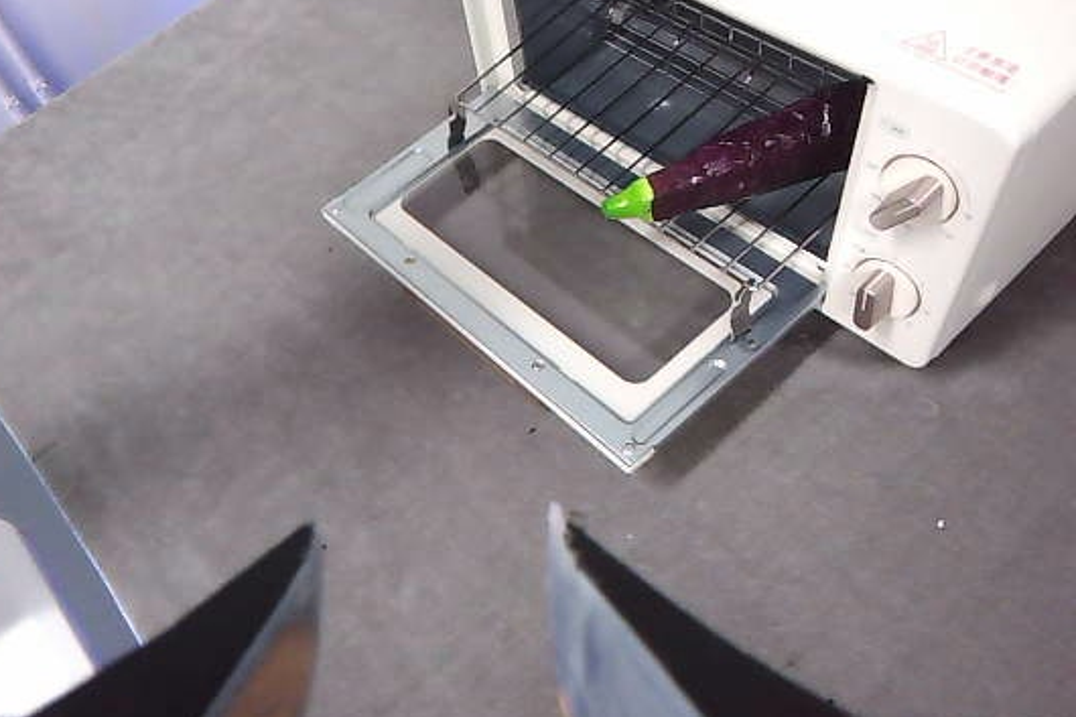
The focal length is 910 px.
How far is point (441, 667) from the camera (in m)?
0.494
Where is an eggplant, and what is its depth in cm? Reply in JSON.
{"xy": [798, 143], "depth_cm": 49.1}
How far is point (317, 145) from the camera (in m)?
0.729
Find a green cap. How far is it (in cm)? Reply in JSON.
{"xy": [632, 204], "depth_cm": 51.7}
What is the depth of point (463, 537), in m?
0.531
